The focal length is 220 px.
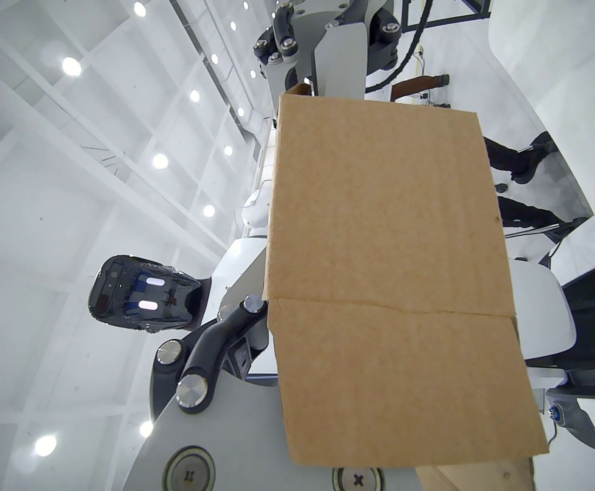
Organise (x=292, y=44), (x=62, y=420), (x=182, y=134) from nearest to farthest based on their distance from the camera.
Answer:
1. (x=292, y=44)
2. (x=62, y=420)
3. (x=182, y=134)

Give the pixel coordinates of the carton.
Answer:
(386, 209)

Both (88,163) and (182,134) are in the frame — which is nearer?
(88,163)

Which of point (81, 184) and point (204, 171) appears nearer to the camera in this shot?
point (81, 184)

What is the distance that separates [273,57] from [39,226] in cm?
480.0

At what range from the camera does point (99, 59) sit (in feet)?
11.795

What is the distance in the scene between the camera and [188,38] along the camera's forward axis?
5.054m

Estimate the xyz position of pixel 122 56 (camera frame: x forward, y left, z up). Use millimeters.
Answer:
(3902, 2949, 3365)

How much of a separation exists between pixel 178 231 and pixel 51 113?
2692mm

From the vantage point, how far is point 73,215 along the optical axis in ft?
11.774

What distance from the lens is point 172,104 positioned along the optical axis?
4.834m

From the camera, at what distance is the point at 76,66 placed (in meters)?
3.334

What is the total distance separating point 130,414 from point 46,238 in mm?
3533

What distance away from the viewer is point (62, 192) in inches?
136.01

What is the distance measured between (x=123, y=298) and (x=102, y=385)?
5.173 metres

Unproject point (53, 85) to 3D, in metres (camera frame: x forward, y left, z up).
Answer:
(3.148, 3.511, 2.343)

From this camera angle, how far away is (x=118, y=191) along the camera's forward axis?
378.3cm

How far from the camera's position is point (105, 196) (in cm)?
390.2
